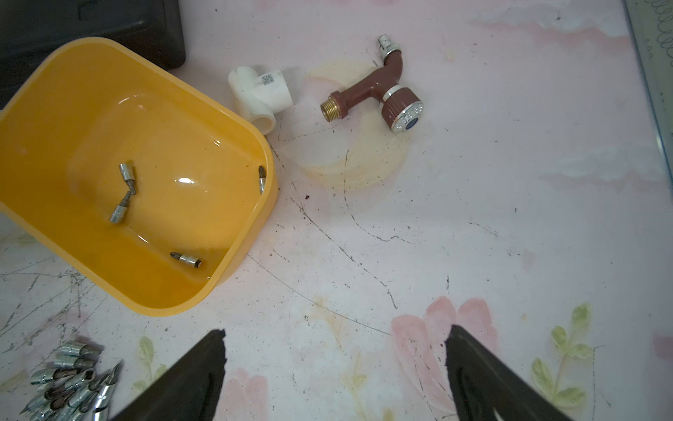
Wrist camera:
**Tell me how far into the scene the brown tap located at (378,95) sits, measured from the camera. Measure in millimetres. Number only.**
254

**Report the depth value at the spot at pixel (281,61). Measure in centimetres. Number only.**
28.6

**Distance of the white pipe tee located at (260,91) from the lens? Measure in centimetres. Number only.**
24.0

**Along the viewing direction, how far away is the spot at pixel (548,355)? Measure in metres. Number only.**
0.228

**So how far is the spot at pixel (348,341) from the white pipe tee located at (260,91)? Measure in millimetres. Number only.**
250

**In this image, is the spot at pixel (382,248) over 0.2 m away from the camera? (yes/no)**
yes

